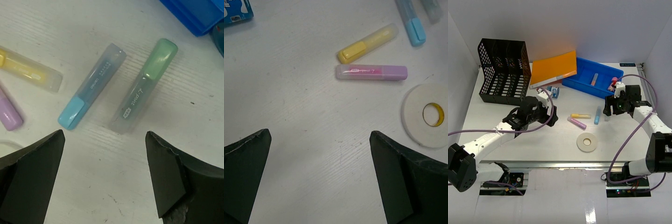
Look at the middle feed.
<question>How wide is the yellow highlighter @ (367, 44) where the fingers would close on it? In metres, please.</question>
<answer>0.024 m</answer>
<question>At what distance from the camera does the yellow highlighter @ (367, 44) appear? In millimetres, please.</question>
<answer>297 mm</answer>
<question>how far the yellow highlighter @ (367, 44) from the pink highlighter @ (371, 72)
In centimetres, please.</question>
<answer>4.8 cm</answer>
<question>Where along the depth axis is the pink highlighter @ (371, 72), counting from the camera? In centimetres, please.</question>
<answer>29.1 cm</answer>
